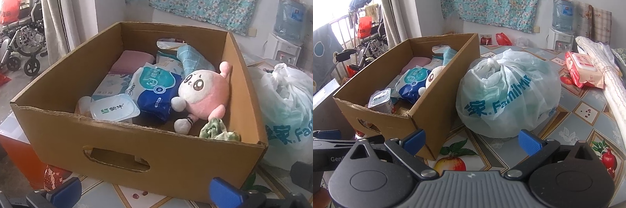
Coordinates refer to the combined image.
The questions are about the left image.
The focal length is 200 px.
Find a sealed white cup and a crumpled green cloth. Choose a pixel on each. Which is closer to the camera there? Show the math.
Sealed white cup: at (114, 111), depth ≈ 27.2 cm
Crumpled green cloth: at (217, 130), depth ≈ 23.7 cm
Compare the depths: 23.7 < 27.2
Closer to the camera: crumpled green cloth
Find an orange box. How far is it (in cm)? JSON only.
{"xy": [21, 148], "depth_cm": 41.5}
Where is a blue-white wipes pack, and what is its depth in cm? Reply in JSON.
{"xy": [157, 90], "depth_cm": 33.8}
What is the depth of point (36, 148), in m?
0.27
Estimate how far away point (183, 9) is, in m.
1.61
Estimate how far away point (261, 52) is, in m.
1.64
